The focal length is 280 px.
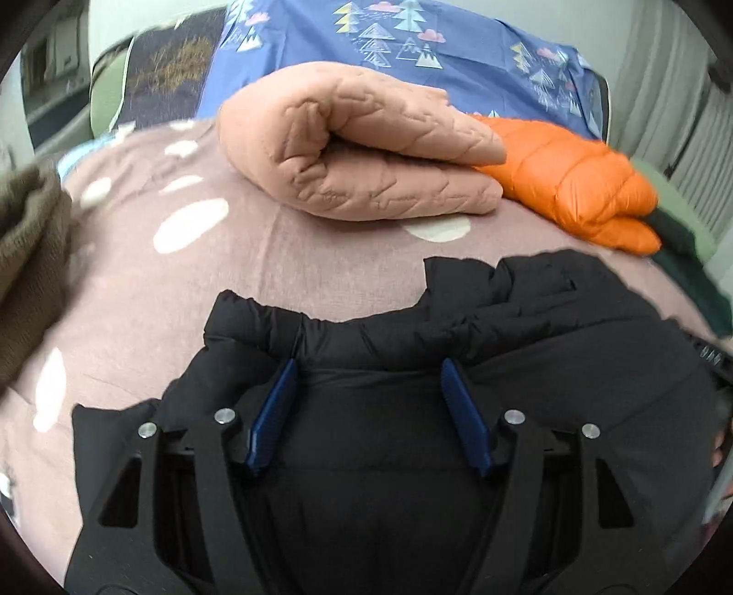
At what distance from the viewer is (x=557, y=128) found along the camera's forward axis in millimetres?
300

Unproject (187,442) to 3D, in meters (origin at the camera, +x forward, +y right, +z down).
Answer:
(0.061, -0.052, 0.044)

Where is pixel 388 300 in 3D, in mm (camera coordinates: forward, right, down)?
(155, 12, 5)

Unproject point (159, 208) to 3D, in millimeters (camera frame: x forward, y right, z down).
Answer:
(213, -204, -81)

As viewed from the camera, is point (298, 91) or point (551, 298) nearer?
point (298, 91)

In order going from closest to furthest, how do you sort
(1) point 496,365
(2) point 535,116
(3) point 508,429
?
(3) point 508,429 → (1) point 496,365 → (2) point 535,116

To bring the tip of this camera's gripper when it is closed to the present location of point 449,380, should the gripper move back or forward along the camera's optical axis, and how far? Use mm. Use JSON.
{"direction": "back", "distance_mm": 29}

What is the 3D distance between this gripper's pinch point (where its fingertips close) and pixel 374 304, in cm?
3.5

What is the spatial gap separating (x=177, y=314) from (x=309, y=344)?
83mm

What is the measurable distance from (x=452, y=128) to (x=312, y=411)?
193 millimetres

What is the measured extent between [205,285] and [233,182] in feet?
0.499

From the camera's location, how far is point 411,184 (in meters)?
0.172

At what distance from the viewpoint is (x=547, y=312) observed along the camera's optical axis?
0.406 ft

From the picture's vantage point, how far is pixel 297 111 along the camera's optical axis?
0.108 meters

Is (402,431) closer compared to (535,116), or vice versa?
(402,431)

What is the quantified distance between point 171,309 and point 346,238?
119 mm

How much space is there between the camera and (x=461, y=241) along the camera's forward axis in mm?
194

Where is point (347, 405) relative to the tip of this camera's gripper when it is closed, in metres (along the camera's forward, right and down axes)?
(-0.028, -0.007, 0.010)

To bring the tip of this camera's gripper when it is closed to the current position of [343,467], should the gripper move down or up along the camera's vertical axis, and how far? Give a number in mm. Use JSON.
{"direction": "down", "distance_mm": 23}

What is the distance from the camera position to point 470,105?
684 millimetres

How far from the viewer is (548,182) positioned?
0.732 feet

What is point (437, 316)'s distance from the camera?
0.128m

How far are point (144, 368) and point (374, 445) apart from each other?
12.1 cm

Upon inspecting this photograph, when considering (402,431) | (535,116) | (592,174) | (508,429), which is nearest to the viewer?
(508,429)

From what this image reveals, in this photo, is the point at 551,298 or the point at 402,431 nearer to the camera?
the point at 402,431

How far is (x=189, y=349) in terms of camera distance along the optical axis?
0.122m

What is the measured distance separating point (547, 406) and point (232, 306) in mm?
141
